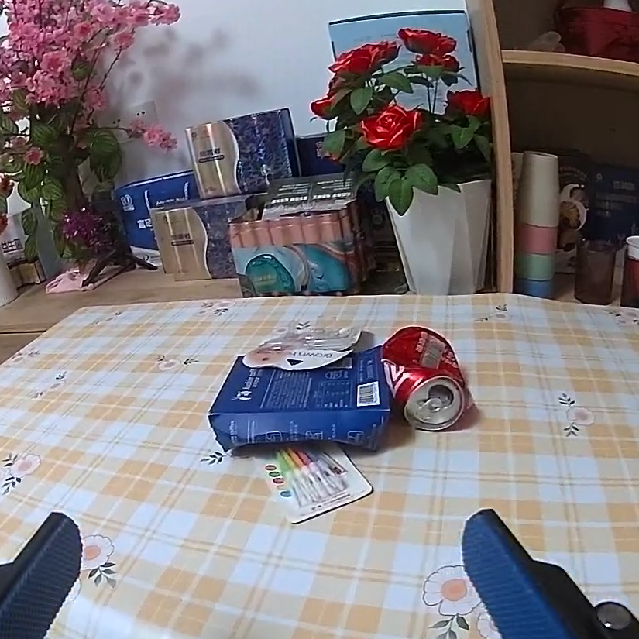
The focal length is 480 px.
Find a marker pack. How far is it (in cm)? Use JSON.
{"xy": [321, 482], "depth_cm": 37.0}
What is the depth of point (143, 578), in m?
0.31
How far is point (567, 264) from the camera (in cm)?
73.1
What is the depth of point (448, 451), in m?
0.38
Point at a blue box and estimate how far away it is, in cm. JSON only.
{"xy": [305, 401], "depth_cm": 40.3}
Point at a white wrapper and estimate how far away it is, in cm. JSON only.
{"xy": [305, 352], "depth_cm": 47.9}
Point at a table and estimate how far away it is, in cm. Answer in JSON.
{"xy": [582, 509], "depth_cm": 29.1}
